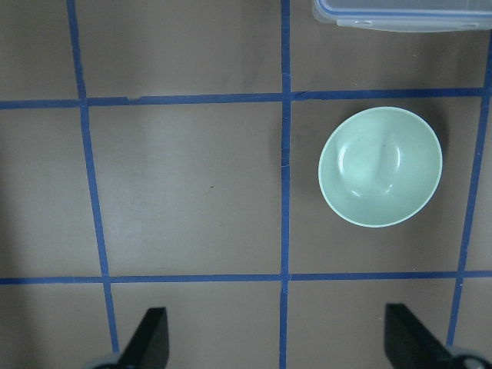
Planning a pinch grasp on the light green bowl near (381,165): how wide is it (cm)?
13.5 centimetres.
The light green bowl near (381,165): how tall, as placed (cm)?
5.1 centimetres.
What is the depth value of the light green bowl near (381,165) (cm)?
44.3 centimetres.
